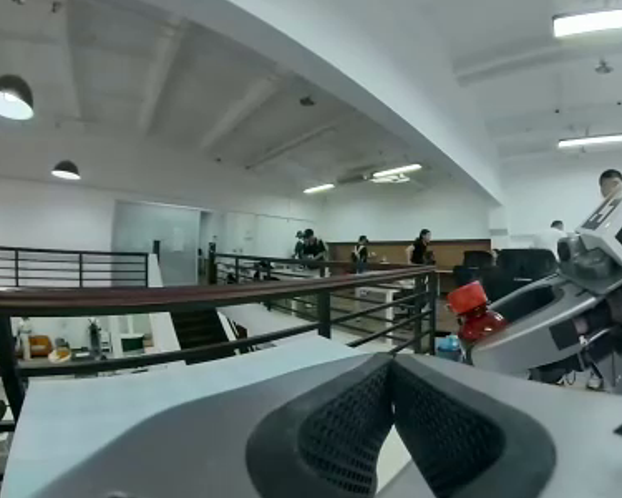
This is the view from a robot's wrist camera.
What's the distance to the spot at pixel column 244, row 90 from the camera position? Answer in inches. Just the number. 150.4
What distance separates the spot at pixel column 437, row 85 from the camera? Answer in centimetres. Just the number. 217.3
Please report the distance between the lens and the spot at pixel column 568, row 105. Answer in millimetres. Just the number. 2199
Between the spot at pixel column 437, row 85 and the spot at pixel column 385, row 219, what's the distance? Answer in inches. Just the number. 155.1
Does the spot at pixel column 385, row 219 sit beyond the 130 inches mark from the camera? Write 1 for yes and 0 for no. 1
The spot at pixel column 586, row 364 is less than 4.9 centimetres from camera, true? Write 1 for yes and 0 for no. 0
